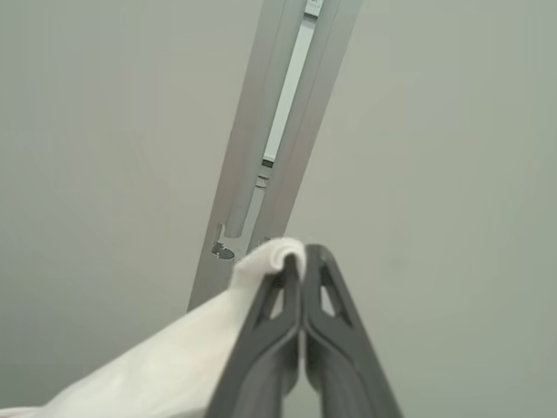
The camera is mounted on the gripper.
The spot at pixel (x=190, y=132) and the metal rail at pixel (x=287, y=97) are 4 in apart.
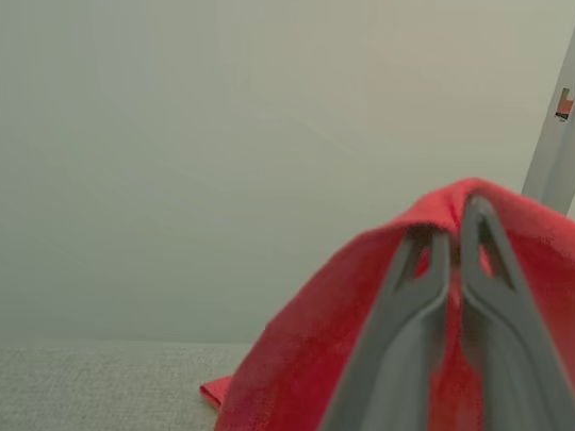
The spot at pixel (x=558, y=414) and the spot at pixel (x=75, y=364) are 11 in apart.
